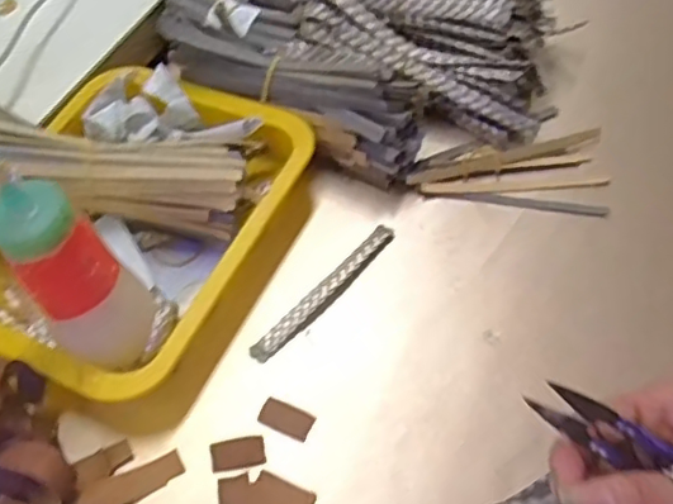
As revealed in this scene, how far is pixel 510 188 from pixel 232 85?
0.224 m

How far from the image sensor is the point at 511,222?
0.539 metres

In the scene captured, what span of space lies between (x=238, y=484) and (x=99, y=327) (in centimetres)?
13.0

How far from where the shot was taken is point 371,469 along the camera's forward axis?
0.426m

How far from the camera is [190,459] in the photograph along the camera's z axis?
43.1 centimetres

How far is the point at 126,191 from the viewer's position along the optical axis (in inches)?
19.48

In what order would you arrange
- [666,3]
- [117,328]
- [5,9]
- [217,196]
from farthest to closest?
1. [666,3]
2. [5,9]
3. [217,196]
4. [117,328]

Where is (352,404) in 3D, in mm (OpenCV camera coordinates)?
(10, 96, 450)

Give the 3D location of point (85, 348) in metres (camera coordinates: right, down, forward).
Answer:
(-0.155, 0.060, 0.439)

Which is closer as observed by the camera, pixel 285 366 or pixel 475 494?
pixel 475 494

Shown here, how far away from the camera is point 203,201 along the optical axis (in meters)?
0.495

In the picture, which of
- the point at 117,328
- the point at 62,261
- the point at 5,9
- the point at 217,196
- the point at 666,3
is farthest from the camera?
the point at 666,3

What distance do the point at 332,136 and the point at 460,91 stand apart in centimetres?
10.5

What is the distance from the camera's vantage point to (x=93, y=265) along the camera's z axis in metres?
0.401

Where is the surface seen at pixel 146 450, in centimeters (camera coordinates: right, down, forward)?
(-11.8, 12.3, 43.6)

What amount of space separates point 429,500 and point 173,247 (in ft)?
0.834

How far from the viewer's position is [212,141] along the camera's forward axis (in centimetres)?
51.8

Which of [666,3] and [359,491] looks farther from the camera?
[666,3]

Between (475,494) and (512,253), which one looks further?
(512,253)

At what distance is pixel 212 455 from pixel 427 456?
5.18 inches

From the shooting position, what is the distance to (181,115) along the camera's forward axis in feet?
1.843

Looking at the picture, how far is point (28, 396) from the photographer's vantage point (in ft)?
1.463

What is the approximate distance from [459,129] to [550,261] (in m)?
0.136
